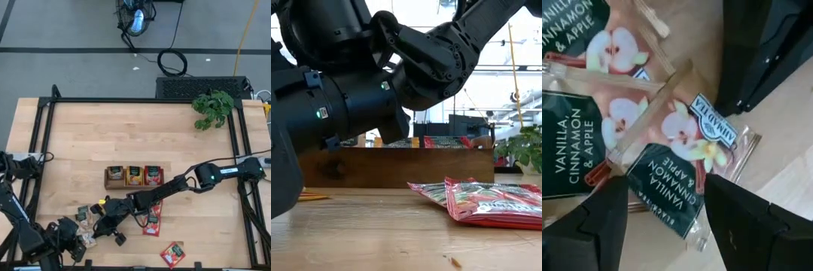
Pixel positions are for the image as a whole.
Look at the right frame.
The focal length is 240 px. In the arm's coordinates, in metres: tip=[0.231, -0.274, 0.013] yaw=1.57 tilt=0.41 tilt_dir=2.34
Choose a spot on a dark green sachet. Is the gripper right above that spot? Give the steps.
Dark green sachet: at (674, 181)
Where the gripper would land: (660, 177)
Gap right in the image: about 0.007 m
Gap up in the image: about -0.002 m
Image right, in the arm's axes = (cos(yaw), sin(yaw)) = (cos(1.57), sin(1.57)) = (0.001, 1.000)
Image up, in the arm's axes = (-sin(yaw), cos(yaw)) = (-1.000, 0.001)
Move = gap right * image right + gap up * image up = 0.007 * (0.001, 1.000) + (-0.002) * (-1.000, 0.001) = (0.002, 0.007) m
Goal = tip + move = (0.231, -0.274) + (0.002, 0.007) = (0.233, -0.267) m
Length of the move = sqrt(0.002^2 + 0.007^2) = 0.007 m
Lined up (within 0.02 m)? 0.007 < 0.02, so yes
